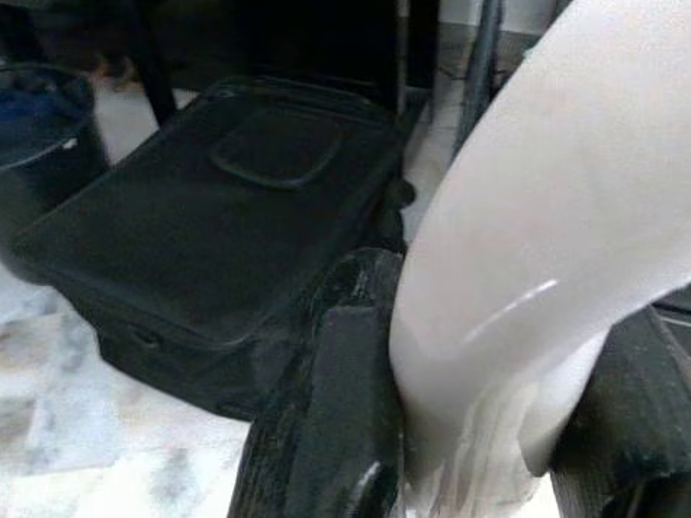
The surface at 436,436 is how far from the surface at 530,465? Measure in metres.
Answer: 0.013 metres.
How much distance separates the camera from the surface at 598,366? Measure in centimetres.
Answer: 6.1 centimetres.
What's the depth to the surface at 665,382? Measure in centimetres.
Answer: 5.8 centimetres.
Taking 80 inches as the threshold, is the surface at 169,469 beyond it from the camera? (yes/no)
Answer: No.
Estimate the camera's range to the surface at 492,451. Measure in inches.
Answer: 2.5 inches.
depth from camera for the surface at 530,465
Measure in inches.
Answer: 2.7 inches.
